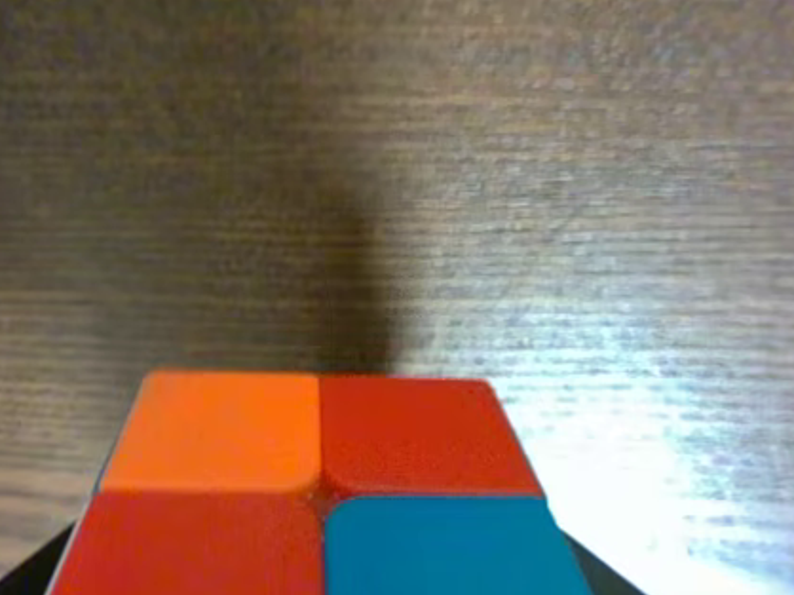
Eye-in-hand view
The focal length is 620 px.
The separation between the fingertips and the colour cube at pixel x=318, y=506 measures 3 centimeters.
